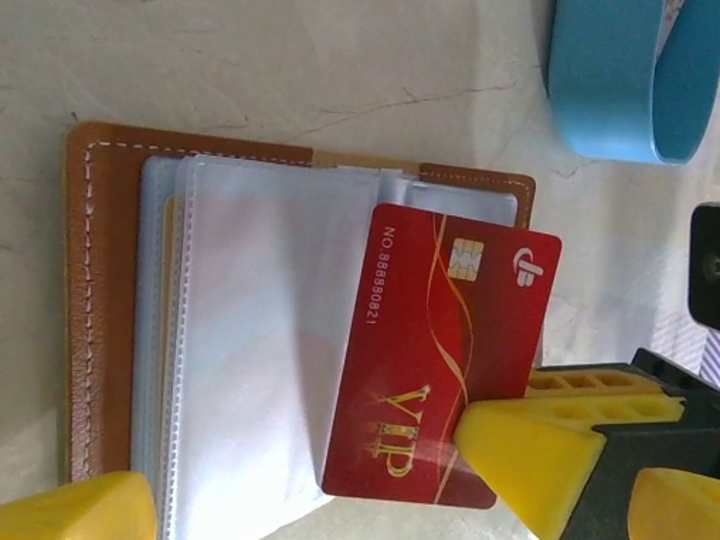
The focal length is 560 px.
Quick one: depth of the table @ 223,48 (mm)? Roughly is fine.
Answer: 121
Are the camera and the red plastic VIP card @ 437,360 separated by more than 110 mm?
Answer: Yes.
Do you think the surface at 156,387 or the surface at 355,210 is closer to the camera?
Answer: surface at 156,387
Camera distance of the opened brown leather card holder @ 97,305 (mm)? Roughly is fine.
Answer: 103
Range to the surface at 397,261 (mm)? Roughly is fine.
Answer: 147
